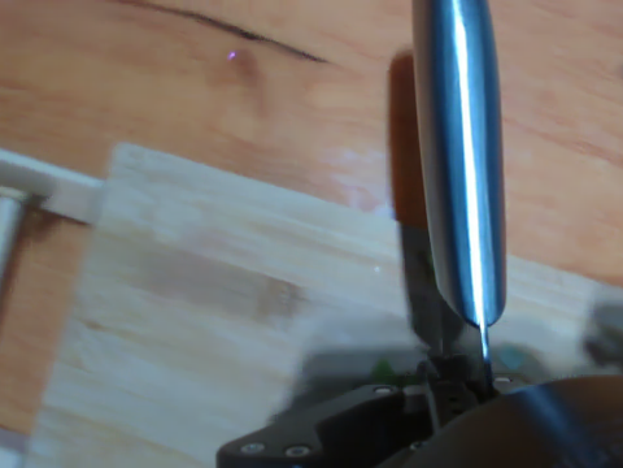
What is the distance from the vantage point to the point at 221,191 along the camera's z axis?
0.778 feet

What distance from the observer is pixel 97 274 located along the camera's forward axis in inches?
9.70

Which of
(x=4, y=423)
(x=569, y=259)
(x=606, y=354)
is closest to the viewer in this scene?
(x=606, y=354)

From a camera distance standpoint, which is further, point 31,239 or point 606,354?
point 31,239

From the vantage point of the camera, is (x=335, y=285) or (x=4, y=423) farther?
(x=4, y=423)

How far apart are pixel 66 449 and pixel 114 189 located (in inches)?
4.18

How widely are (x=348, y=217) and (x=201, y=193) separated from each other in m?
0.06

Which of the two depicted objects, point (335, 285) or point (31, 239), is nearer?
point (335, 285)

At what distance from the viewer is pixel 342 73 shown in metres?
0.26

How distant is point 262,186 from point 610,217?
0.15 metres

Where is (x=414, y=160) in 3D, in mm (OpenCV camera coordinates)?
(45, -32, 253)

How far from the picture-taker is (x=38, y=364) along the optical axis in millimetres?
266

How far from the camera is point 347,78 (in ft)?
0.85

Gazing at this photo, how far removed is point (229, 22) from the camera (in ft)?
0.88

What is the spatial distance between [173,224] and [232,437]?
0.09m

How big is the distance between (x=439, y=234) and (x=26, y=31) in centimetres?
22.1

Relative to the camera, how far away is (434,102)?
0.16 metres

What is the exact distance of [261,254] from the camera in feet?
0.78

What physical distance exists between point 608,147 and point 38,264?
253mm

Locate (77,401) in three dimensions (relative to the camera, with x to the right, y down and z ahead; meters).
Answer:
(-0.094, 0.067, 0.245)

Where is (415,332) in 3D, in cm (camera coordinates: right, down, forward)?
(4.1, 3.9, 23.0)

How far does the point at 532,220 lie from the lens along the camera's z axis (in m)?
0.24

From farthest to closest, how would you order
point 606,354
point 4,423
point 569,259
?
point 4,423
point 569,259
point 606,354
